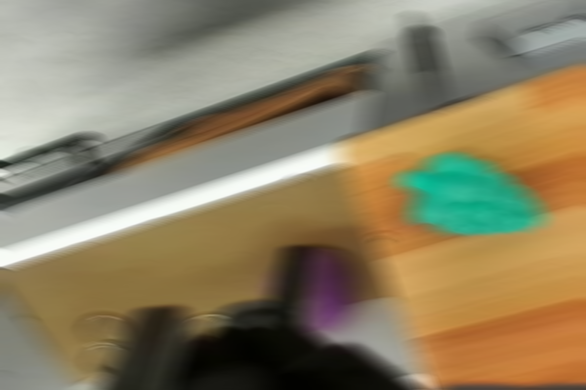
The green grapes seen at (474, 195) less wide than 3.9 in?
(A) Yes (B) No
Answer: A
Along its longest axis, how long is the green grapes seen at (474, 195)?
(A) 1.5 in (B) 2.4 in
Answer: B
